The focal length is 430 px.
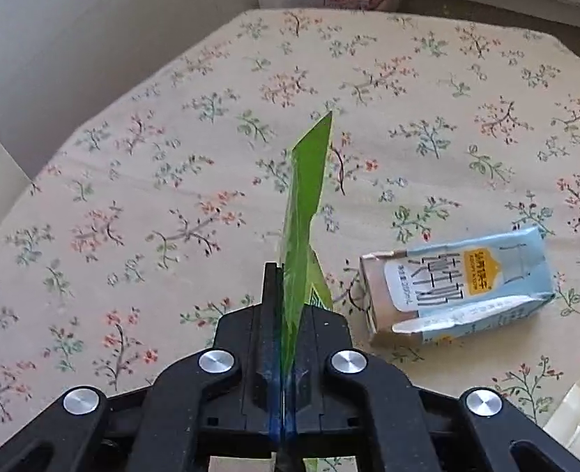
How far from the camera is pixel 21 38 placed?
41.7 cm

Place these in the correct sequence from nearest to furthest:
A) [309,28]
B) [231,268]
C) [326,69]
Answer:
[231,268]
[326,69]
[309,28]

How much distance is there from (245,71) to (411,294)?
11.57 inches

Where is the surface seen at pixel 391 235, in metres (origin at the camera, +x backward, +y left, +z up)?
(-0.305, -0.073, -0.001)

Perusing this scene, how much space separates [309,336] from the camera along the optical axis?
96mm

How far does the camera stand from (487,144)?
330 millimetres

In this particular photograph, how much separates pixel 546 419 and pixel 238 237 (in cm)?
25.4

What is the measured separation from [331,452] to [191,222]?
10.89 inches

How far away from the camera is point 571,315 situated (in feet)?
0.819

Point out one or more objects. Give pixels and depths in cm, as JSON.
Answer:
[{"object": "flat green wrapper", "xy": [307, 197], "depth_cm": 10.5}, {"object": "light-blue drink carton", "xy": [460, 288], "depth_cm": 25.2}]

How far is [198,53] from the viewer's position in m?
0.460

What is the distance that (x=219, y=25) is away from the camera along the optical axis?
29.61 inches

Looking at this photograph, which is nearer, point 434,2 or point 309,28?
point 309,28

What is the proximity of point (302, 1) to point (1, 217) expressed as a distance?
669 mm

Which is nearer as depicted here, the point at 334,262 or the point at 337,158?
the point at 334,262

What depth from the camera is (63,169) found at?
384 millimetres

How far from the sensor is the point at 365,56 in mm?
407

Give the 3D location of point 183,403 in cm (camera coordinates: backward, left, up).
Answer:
(-7.1, 1.9, -3.0)
